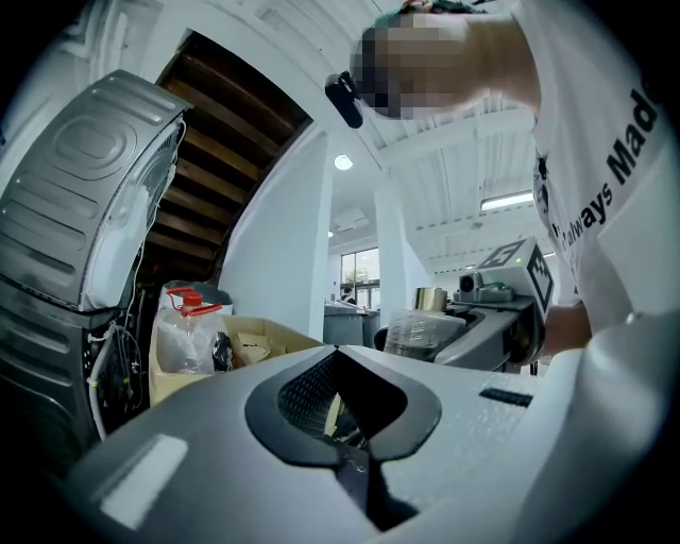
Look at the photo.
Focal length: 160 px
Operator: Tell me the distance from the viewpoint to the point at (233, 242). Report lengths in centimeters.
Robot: 187.4 centimeters.
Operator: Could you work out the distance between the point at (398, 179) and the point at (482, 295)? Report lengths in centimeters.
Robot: About 219.7 centimeters.
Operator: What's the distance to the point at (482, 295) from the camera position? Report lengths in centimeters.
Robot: I'd estimate 13.1 centimeters.
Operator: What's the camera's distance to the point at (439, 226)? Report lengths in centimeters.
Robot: Looks like 274.5 centimeters.
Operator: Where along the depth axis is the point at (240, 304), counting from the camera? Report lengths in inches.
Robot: About 48.1 inches.
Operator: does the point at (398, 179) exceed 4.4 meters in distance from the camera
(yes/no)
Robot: no
